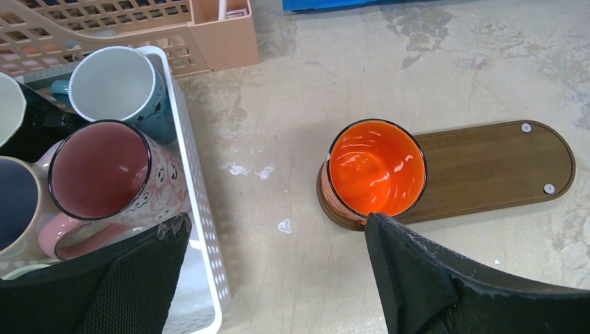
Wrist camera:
> Quick one: lateral offset from the jaws to the orange cup, in millimetres?
92mm to the right
> Left/right offset of the dark mug at (37, 124) with respect to the end effector, in millimetres?
232mm to the left
> How far forward, along the gripper's axis, is the pink mug at (115, 177) from the tips of the jaws, in millimetres?
125mm
> Give me the range from the camera to the dark mug at (37, 124). Measure in millimetres.
271mm
> Find the left/right offset of the pink mug at (115, 177) relative to the tips of the gripper. Measure in millimetres.
186mm to the left
